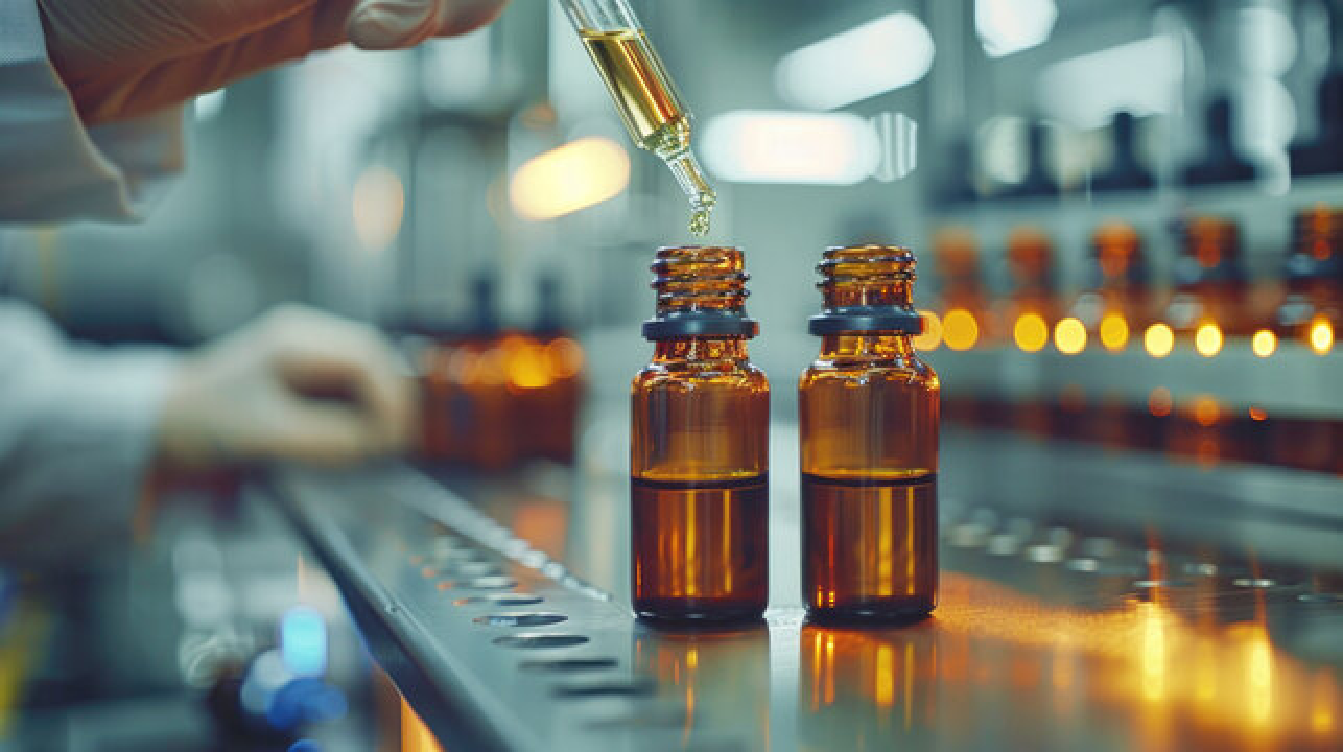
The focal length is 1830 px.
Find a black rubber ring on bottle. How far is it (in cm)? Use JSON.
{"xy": [700, 324], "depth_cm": 32.5}
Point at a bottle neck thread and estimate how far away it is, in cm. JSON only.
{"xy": [698, 293], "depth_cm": 32.8}
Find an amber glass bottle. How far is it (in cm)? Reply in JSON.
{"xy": [698, 448], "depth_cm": 33.1}
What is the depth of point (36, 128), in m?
0.385
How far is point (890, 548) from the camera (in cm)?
32.9
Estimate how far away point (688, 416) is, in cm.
33.1
